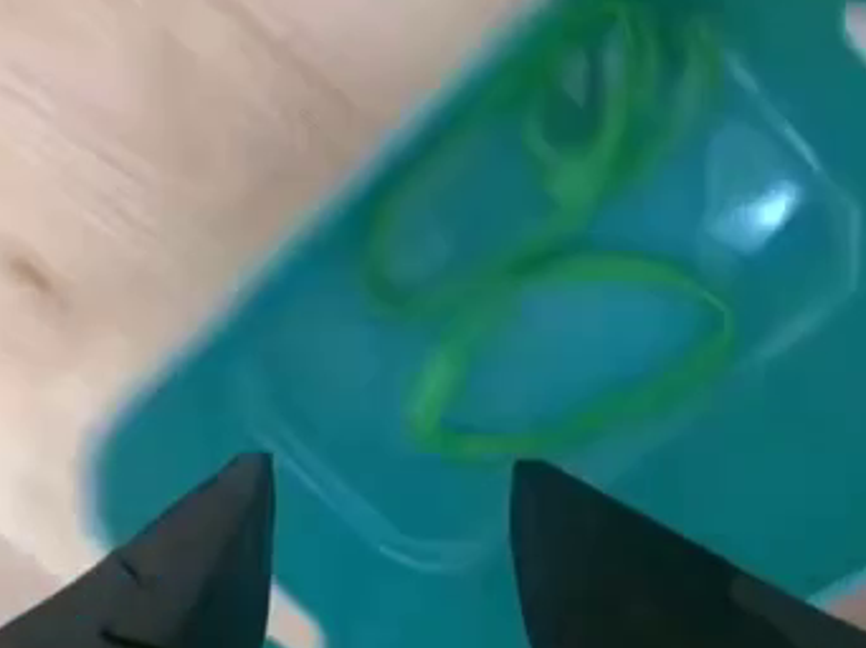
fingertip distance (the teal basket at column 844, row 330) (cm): 11.0
